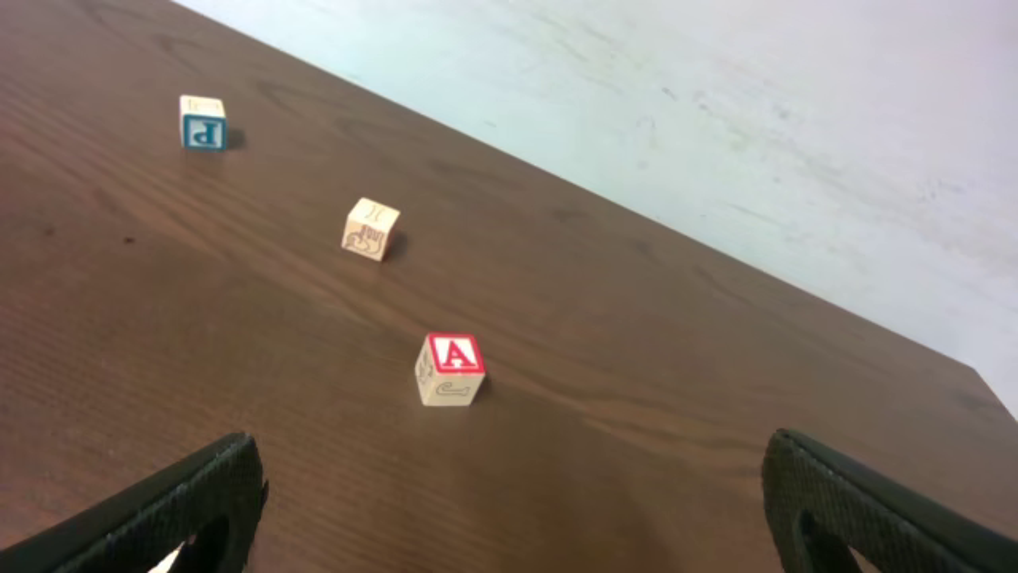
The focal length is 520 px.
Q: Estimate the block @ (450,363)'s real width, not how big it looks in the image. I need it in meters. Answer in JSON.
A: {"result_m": 0.041}
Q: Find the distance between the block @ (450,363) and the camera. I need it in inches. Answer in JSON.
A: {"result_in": 11.3}
